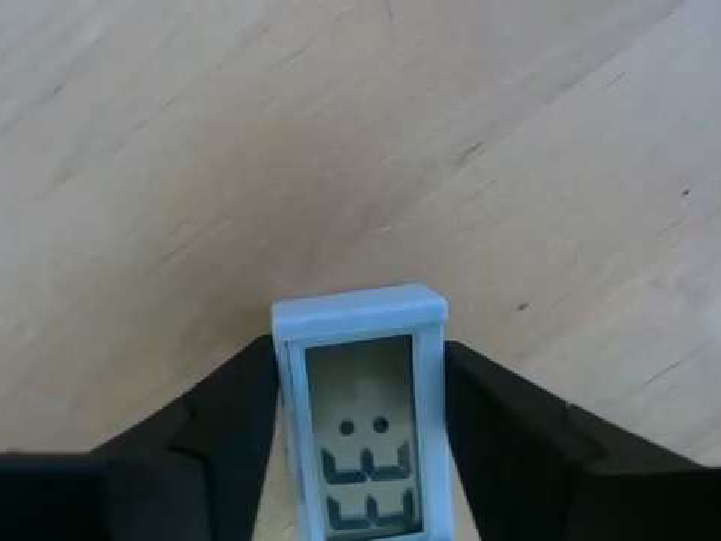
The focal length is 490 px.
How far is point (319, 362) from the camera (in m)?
0.099
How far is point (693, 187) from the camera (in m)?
0.113
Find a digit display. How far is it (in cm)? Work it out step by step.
Position in the image: (358, 370)
Edges: (315, 444), (414, 434)
Apparent size = √((414 - 315)² + (444 - 434)²) = 100 px
Real size ≈ 2.1 cm
Distance = focal length × real size / apparent size = 490 × 2.1 / 100 = 10.3 cm
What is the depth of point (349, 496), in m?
0.104
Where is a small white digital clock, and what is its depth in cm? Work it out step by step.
Position in the image: (358, 340)
Edges: (288, 415), (442, 412)
Apparent size = √((442 - 288)² + (415 - 412)²) = 154 px
Real size ≈ 3.2 cm
Distance = focal length × real size / apparent size = 490 × 3.2 / 154 = 10.2 cm
